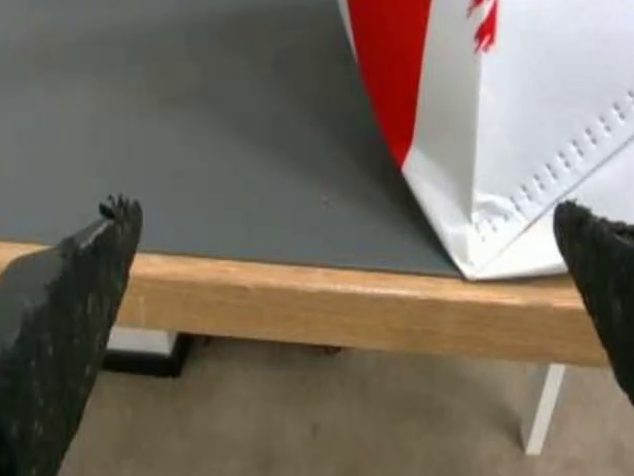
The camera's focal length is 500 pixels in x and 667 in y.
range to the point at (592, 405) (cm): 119.7
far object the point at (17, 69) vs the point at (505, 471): point at (505, 471)
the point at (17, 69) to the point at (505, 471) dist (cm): 104.3
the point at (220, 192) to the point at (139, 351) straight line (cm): 104.2
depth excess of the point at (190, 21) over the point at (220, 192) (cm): 19.2
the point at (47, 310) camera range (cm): 9.0
